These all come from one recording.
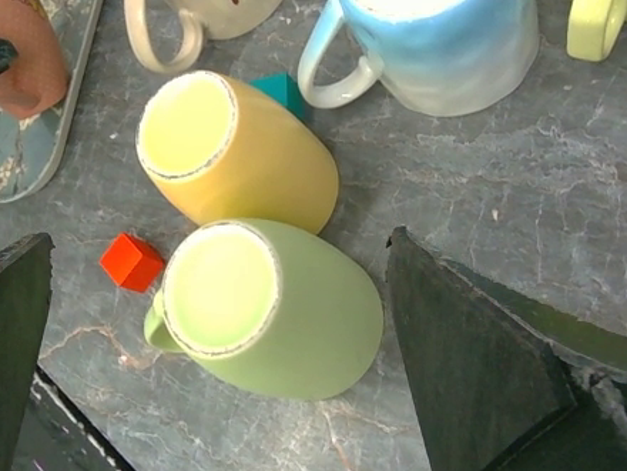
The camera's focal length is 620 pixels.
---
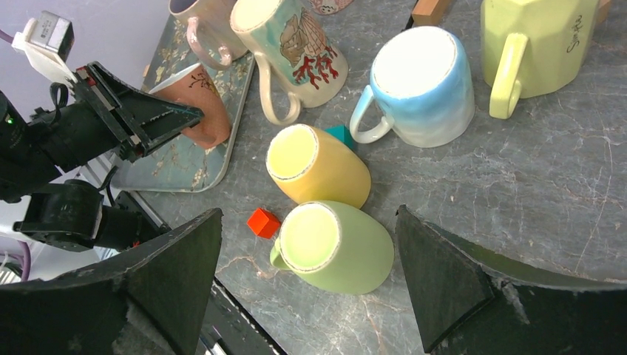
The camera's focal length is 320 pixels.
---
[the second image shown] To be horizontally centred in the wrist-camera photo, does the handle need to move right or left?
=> Left
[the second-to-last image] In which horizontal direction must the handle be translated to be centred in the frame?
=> Left
